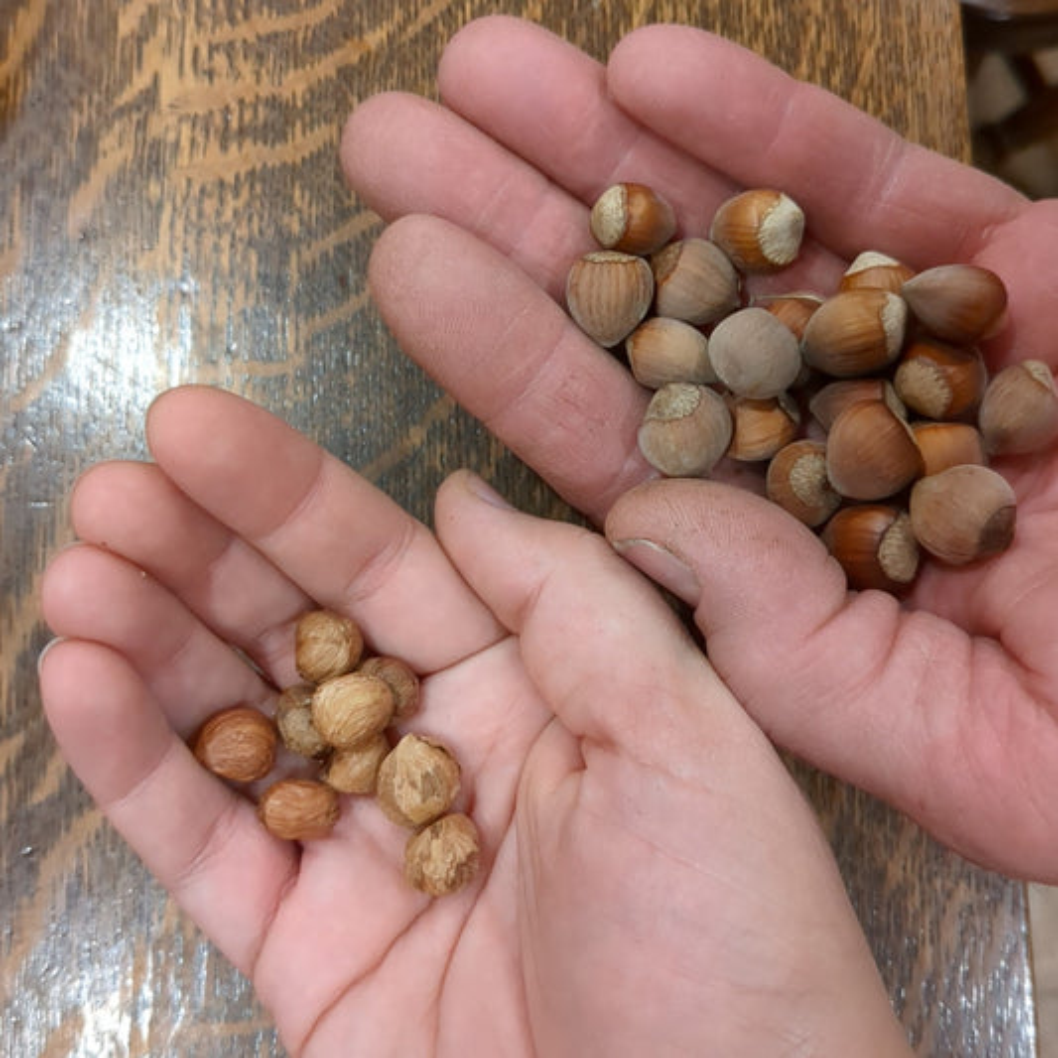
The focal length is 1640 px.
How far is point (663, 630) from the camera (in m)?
0.294
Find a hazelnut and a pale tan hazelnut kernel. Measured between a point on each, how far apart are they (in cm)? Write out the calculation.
Hazelnut: at (963, 513), depth ≈ 30.5 cm
Pale tan hazelnut kernel: at (417, 781), depth ≈ 30.3 cm
Offset in the image plane ≈ 11.3 cm
Depth offset = 30.5 - 30.3 = 0.2 cm
Straight-line distance = √(offset in the image plane² + depth offset²) = √(11.3² + 0.2²) = 11.3 cm
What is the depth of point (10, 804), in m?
0.342
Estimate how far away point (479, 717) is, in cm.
31.6
